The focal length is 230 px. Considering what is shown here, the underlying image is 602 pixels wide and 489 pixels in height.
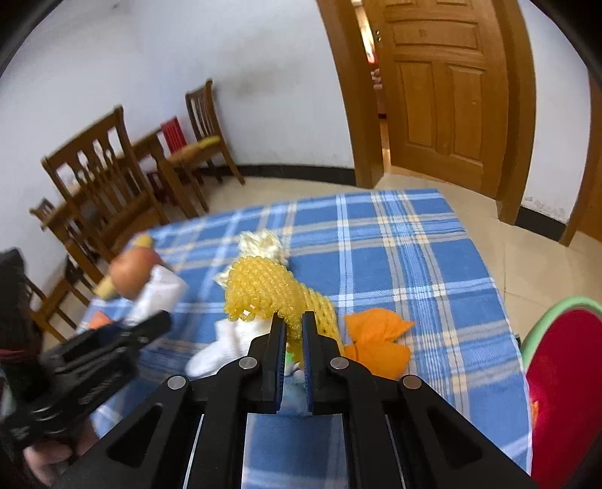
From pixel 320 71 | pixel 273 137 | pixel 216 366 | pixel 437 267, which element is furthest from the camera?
pixel 273 137

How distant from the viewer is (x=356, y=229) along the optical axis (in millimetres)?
256

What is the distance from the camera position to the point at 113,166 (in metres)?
0.698

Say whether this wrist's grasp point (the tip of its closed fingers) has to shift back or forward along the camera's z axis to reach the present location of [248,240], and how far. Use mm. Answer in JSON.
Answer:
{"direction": "forward", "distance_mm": 95}

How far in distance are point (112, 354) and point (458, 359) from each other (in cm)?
22.9

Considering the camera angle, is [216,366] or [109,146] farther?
[109,146]

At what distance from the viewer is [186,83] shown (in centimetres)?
136.6

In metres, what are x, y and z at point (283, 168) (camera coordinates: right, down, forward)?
(-0.088, -0.644, 1.608)

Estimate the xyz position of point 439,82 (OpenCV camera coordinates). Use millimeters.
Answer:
(781, -952, 811)

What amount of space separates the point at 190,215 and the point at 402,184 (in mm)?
1329

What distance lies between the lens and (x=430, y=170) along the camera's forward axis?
124.2 cm

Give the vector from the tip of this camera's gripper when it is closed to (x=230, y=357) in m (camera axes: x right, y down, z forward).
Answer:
(-0.045, 0.029, 0.011)

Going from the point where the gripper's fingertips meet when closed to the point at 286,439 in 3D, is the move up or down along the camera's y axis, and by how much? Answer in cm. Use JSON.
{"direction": "down", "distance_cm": 8.6}

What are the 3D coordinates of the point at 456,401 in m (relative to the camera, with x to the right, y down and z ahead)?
(0.109, 0.098, 0.107)

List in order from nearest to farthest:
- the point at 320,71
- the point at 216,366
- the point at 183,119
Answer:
the point at 216,366
the point at 320,71
the point at 183,119

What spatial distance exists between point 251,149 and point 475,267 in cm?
176.6

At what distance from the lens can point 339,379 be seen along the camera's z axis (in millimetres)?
70

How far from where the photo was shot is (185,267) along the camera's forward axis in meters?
0.284

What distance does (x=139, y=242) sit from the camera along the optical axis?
0.316 m

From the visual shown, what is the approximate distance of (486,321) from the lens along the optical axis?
0.138 m

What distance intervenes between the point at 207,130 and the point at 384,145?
136.2cm

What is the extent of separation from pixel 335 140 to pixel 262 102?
1.815 feet

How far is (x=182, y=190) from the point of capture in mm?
1234

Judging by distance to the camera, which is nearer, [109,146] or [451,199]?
[109,146]

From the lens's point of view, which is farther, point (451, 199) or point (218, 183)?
point (218, 183)

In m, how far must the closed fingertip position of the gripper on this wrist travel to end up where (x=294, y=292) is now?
0.017

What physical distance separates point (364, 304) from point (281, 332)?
10.8cm
